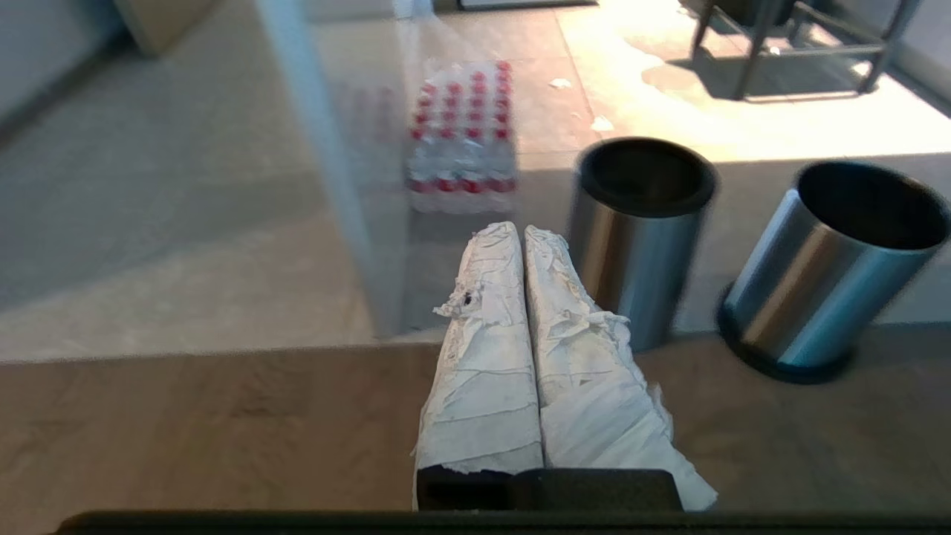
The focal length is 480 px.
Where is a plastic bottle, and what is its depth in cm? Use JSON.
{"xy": [500, 151], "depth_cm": 105.6}
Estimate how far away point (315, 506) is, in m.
0.727
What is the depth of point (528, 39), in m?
1.927
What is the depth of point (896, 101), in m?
1.459
